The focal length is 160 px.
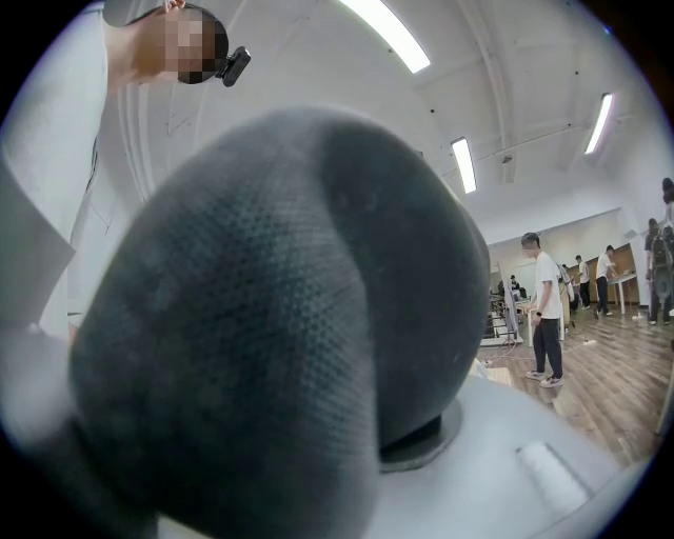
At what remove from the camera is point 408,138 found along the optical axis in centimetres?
203.0

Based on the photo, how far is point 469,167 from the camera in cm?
153.4

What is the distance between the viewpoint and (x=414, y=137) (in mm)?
1997

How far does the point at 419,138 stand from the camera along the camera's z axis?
6.452 feet

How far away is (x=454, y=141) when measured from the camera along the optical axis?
49.25 inches
